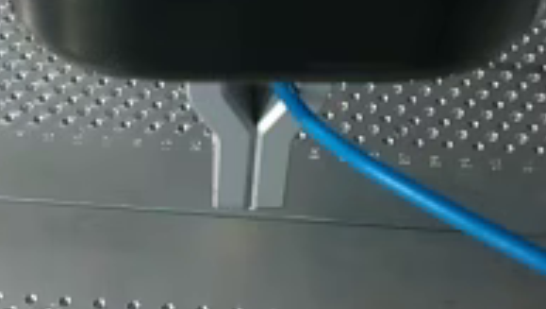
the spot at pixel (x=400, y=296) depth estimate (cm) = 51.7
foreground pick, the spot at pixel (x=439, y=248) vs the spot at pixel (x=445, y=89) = spot at pixel (x=439, y=248)
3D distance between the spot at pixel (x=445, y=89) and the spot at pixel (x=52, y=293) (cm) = 31.5
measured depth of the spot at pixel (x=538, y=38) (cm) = 67.7
